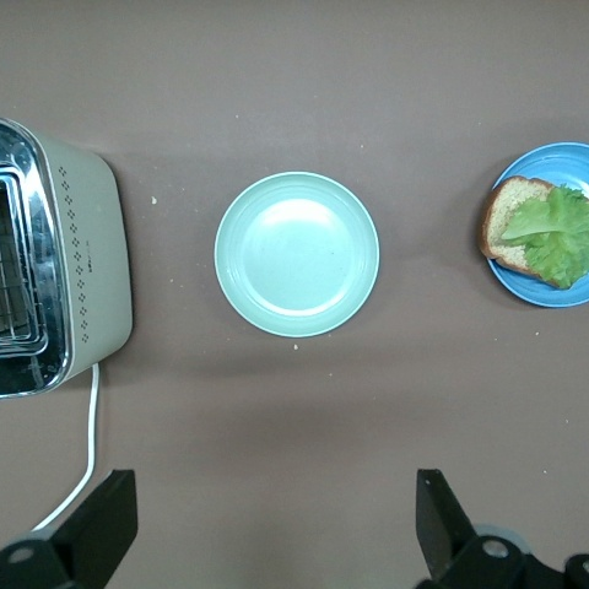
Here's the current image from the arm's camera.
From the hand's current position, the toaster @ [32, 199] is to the left.
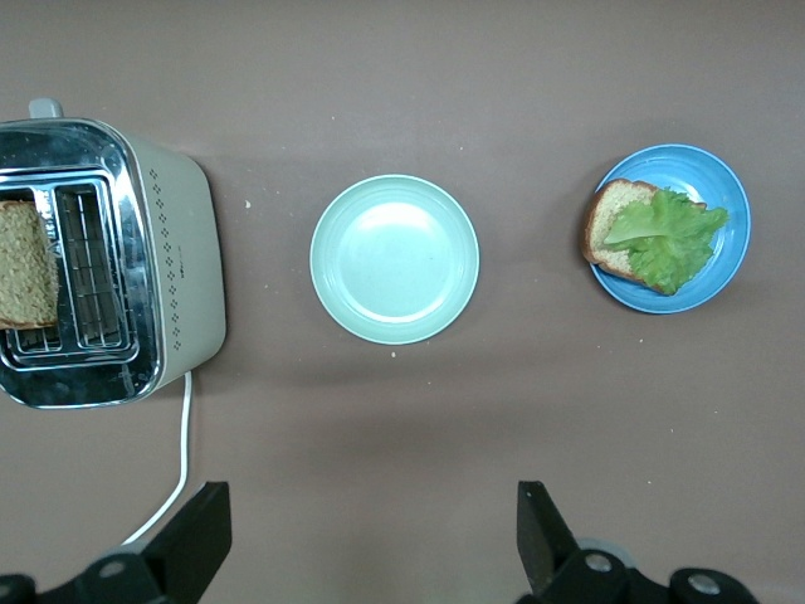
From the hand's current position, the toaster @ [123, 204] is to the left.
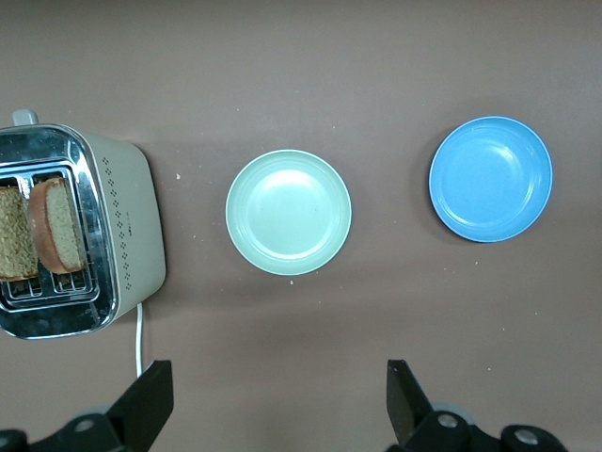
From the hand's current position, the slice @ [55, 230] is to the left.
